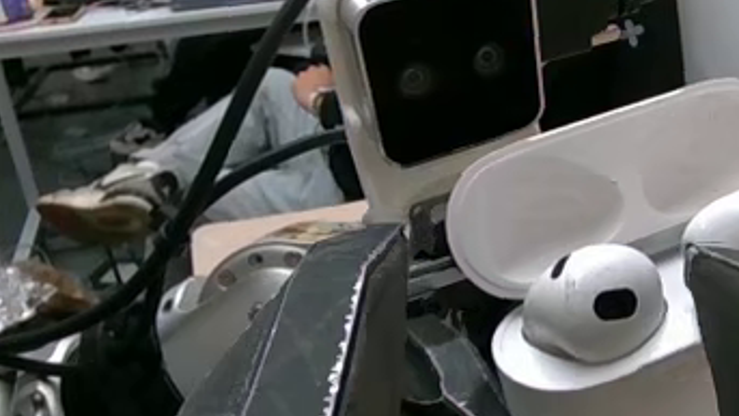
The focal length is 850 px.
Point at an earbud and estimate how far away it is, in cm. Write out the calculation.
Pixel: (597, 304)
Edge pixels: (525, 321), (661, 289)
Size in the image = √((661 - 525)² + (321 - 289)²) = 140 px
True size ≈ 2.4 cm
Depth = focal length · true size / size in the image = 850 · 2.4 / 140 = 14.6 cm
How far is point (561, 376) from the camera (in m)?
0.135
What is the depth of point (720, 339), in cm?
9.2
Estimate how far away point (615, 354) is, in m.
0.138
